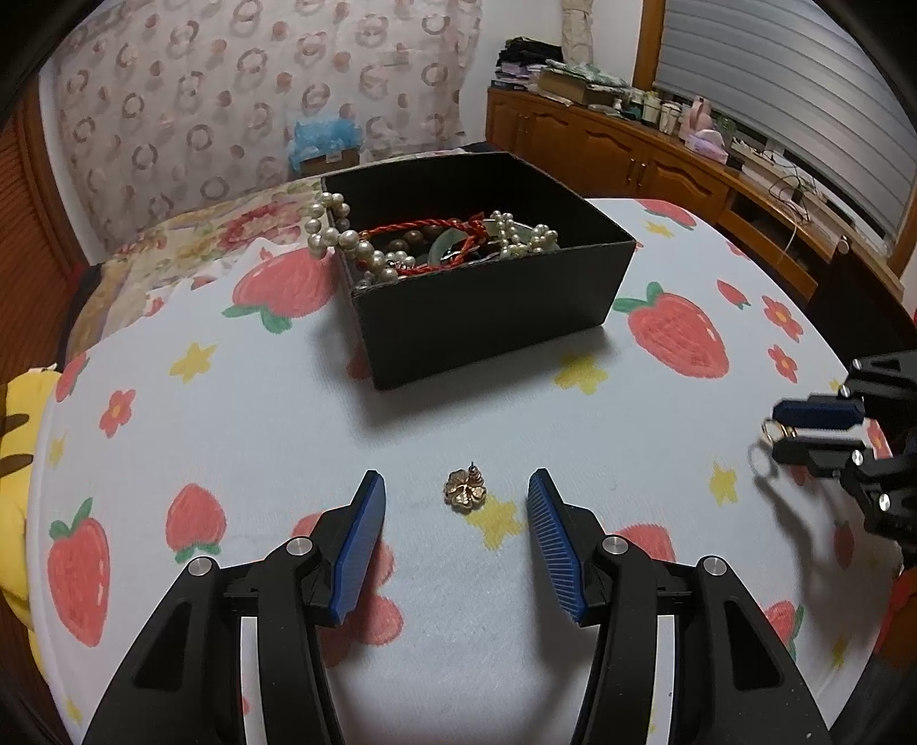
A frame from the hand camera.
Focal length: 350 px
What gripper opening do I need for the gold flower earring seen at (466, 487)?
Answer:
0.016 meters.
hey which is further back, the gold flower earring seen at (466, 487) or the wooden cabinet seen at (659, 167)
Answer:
The wooden cabinet.
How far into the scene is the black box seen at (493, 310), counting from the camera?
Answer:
0.139 meters.
